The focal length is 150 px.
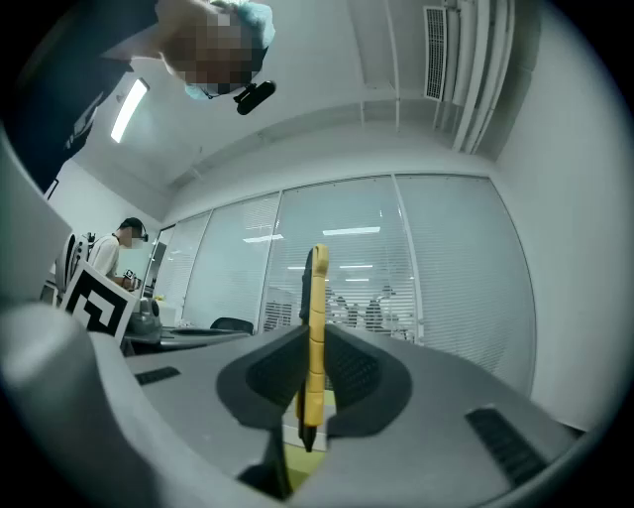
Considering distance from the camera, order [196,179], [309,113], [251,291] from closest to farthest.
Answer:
1. [251,291]
2. [309,113]
3. [196,179]

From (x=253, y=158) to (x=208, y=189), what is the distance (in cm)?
89.8

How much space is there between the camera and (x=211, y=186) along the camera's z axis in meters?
2.04

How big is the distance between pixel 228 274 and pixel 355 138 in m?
2.01

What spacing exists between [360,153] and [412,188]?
0.68 m

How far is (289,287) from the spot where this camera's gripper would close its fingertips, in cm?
99.0

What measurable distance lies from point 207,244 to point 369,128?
7.915ft

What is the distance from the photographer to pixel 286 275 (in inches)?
43.16

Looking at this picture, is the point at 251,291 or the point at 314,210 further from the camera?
the point at 314,210

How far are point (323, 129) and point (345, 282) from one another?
2041mm

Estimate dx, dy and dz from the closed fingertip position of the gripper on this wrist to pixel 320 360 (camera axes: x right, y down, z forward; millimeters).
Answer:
(10, 28, -11)

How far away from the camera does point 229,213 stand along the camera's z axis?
1.59 m

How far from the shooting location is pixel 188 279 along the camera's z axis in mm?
1400

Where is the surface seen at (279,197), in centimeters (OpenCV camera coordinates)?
(-36.2, -52.7, 141.1)

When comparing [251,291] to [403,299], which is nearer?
[403,299]

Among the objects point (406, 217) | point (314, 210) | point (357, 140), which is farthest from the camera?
point (357, 140)

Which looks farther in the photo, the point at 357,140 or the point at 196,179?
the point at 196,179

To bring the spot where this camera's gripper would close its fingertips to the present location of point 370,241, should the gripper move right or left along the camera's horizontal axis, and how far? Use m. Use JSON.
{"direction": "right", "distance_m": 0.387}

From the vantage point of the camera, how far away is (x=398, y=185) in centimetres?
110.4

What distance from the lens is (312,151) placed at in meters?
1.59

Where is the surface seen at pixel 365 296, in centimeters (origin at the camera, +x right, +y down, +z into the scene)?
(30.3, 28.1, 88.9)

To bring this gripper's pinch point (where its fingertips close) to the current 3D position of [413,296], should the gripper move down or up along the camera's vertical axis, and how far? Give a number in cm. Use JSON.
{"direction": "down", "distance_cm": 22.0}

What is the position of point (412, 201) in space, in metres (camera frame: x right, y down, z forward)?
(0.745, -0.382, 1.013)

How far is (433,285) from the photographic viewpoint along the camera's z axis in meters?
0.78

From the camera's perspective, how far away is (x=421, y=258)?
85.5 centimetres

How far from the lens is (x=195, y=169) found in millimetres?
2090

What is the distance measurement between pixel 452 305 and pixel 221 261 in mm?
1896
